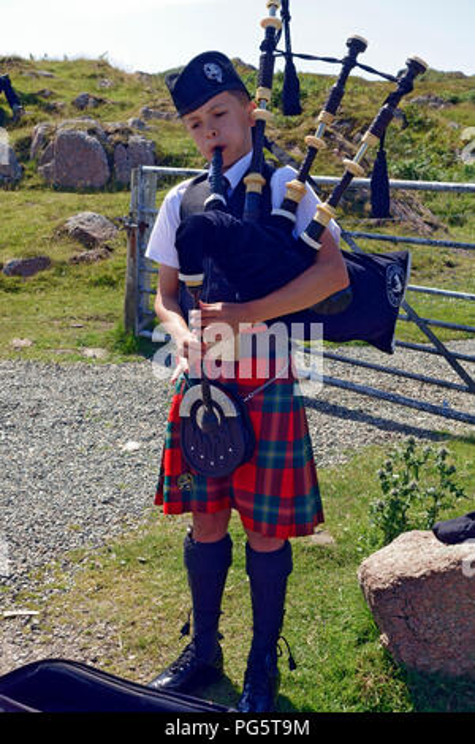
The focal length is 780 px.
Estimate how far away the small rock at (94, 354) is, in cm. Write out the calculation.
Edges: (82, 353), (107, 354)
Real size ~ 25.2 cm
Size in the image = sqrt((107 - 82)**2 + (354 - 353)**2) = 25 px
Depth = focal length * real size / size in the image = 780 * 25.2 / 25 = 786.2 cm
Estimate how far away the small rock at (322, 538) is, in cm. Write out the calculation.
Edges: (310, 539), (334, 539)
Real size ~ 12.1 cm
Size in the image = 334 - 310 = 24 px
Depth = focal length * real size / size in the image = 780 * 12.1 / 24 = 393.2 cm
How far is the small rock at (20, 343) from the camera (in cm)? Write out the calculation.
Edges: (11, 343), (32, 343)
Real size ~ 21.1 cm
Size in the image = 32 - 11 = 21 px
Depth = focal length * real size / size in the image = 780 * 21.1 / 21 = 783.7 cm
